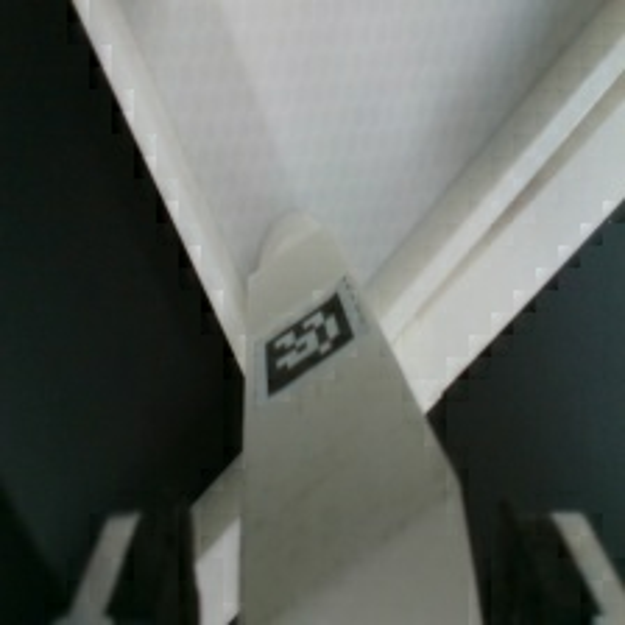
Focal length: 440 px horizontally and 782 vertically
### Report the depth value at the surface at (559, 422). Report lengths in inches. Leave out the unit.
8.6

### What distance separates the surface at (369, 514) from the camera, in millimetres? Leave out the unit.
62

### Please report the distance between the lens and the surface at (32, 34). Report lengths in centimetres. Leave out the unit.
16.0

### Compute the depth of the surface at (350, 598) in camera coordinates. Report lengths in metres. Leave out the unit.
0.060

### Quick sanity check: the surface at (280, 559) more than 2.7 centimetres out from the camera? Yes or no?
Yes

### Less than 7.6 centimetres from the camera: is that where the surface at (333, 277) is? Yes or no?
No

